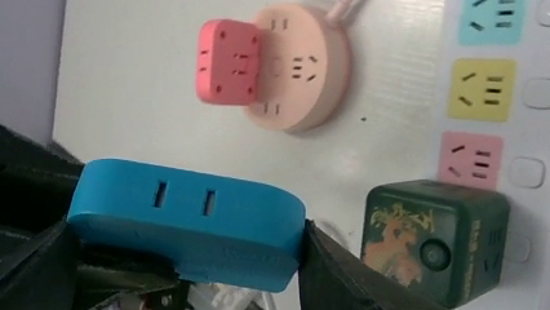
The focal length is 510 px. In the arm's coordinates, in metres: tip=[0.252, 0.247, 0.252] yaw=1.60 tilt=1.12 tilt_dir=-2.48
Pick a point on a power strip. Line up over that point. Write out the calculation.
Power strip: pixel (506, 93)
Going straight down, the gripper lands at: (449, 192)
Error right in the picture ≈ 0.004 m
Error up in the picture ≈ 0.050 m
Picture right, in the arm's axes = (cos(yaw), sin(yaw)) = (cos(1.60), sin(1.60)) = (-0.029, 1.000)
Picture up, in the arm's axes = (-sin(yaw), cos(yaw)) = (-1.000, -0.029)
Move = error right * picture right + error up * picture up = 0.004 * (-0.029, 1.000) + 0.050 * (-1.000, -0.029) = (-0.050, 0.003) m
New position = tip + move = (0.252, 0.247) + (-0.050, 0.003) = (0.202, 0.250) m
Distance to move = sqrt((-0.050)^2 + 0.003^2) = 0.050 m
Already lined up (within 0.02 m)? 0.050 >= 0.02, so no
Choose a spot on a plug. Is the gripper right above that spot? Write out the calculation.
Plug: pixel (190, 220)
Going straight down, the gripper lands at: (449, 192)
Error right in the picture ≈ 0.016 m, after correcting for the viewing angle (in raw pixels, the point is left of the landing spot)
Error up in the picture ≈ 0.007 m, after correcting for the viewing angle (in raw pixels, the point is below the landing spot)
Picture right, in the arm's axes = (cos(yaw), sin(yaw)) = (cos(1.60), sin(1.60)) = (-0.029, 1.000)
Picture up, in the arm's axes = (-sin(yaw), cos(yaw)) = (-1.000, -0.029)
Move = error right * picture right + error up * picture up = 0.016 * (-0.029, 1.000) + 0.007 * (-1.000, -0.029) = (-0.007, 0.016) m
New position = tip + move = (0.252, 0.247) + (-0.007, 0.016) = (0.245, 0.263) m
Distance to move = sqrt((-0.007)^2 + 0.016^2) = 0.017 m
Lined up (within 0.02 m)? 0.017 < 0.02, so yes
